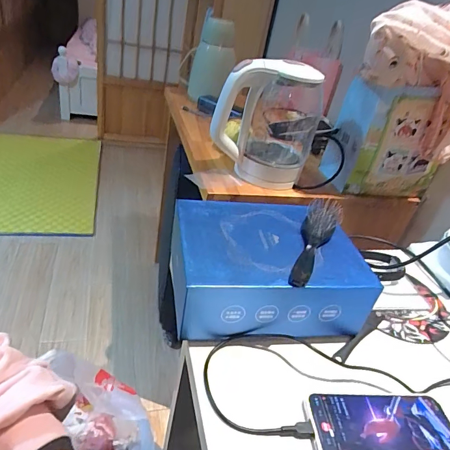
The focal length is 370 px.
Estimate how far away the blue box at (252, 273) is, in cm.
48.1
